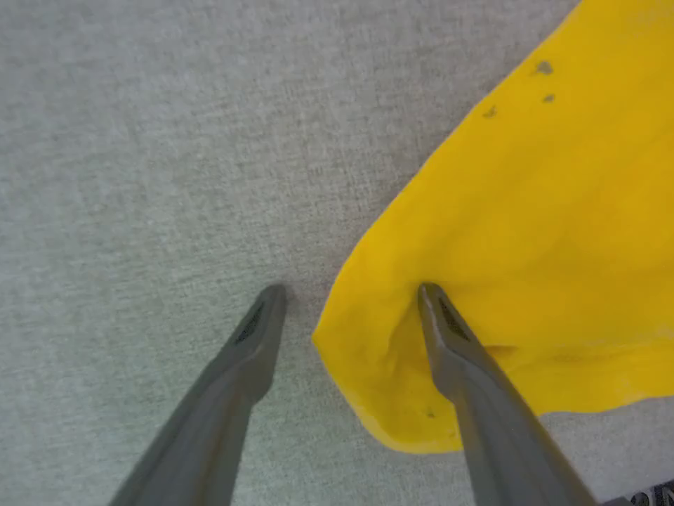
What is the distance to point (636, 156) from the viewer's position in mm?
86

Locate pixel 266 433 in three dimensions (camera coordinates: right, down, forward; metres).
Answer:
(-0.021, 0.054, 0.106)

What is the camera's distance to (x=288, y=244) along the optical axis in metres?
0.095

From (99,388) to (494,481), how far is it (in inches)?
4.20

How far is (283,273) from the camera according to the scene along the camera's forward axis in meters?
0.097

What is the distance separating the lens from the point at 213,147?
0.092 metres

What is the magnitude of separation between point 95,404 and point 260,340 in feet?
0.207

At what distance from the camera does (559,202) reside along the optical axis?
9.0 cm

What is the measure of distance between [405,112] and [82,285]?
9.9cm

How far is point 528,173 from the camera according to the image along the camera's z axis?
0.287ft

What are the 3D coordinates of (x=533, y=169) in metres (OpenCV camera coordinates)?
(0.052, -0.022, 0.087)

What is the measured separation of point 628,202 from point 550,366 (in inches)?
2.14

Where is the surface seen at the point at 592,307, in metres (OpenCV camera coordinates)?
(0.075, 0.016, 0.095)

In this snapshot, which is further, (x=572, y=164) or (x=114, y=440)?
(x=114, y=440)

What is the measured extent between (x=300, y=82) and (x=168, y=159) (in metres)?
0.040

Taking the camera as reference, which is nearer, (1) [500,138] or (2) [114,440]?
(1) [500,138]

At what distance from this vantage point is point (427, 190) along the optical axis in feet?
0.295

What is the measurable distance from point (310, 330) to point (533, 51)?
0.096 metres

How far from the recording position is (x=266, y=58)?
0.088 meters

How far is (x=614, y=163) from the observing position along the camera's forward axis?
0.284 feet
